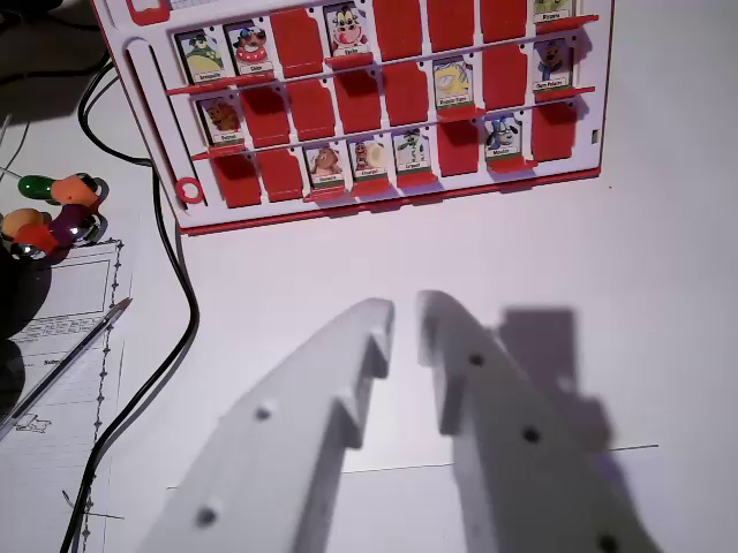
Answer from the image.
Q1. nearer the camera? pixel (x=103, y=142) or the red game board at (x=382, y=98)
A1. That's the red game board at (x=382, y=98).

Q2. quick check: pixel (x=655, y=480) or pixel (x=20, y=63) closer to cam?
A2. It looks like pixel (x=655, y=480) is nearer.

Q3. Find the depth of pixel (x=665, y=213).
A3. The depth is 274 millimeters.

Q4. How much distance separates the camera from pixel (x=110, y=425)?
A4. It's roughly 267 millimeters from the lens.

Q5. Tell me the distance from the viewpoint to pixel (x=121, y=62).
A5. Its depth is about 251 millimeters.

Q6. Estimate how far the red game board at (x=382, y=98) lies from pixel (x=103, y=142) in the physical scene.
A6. About 259 millimeters apart.

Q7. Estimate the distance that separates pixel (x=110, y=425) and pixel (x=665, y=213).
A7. That's roughly 402 millimeters.

